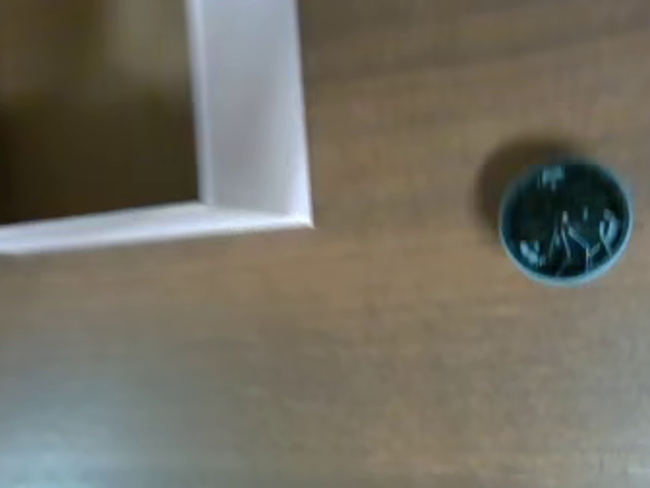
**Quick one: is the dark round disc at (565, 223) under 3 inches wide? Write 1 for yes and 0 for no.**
1

